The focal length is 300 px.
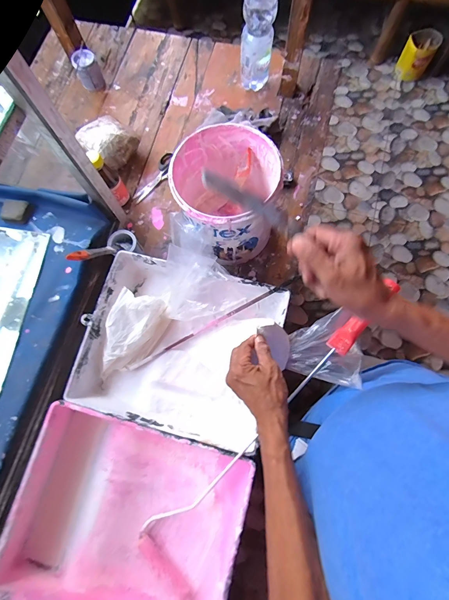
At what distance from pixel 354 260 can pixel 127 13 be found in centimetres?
253.6

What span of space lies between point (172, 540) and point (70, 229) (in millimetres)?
606

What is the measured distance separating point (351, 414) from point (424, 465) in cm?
11.5

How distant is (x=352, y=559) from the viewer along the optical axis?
239 millimetres

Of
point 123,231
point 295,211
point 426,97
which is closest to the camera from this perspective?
point 123,231

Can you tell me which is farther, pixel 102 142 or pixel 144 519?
pixel 102 142

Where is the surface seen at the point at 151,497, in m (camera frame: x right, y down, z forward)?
(-0.125, 0.338, 0.521)

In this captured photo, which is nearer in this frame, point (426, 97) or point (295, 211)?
point (295, 211)

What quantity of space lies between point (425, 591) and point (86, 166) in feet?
1.98

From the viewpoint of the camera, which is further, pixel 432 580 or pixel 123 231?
pixel 123 231

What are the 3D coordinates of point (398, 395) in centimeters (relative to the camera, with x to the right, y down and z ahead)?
(18.1, 9.9, 31.8)

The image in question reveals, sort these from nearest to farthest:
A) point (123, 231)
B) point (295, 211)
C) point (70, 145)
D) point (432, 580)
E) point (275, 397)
1. point (432, 580)
2. point (275, 397)
3. point (70, 145)
4. point (123, 231)
5. point (295, 211)

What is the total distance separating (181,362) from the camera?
574mm

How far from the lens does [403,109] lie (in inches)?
63.96

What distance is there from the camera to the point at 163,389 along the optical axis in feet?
1.86

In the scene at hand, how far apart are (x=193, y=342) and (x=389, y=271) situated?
1195 millimetres

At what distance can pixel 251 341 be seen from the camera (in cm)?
43.5

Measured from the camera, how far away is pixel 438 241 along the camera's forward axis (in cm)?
143.9

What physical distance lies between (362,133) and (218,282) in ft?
5.07

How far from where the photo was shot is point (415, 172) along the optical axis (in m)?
1.52

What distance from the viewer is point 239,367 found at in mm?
401

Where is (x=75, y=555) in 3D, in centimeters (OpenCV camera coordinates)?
(-25.3, 43.2, 51.5)

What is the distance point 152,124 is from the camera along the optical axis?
75.4cm
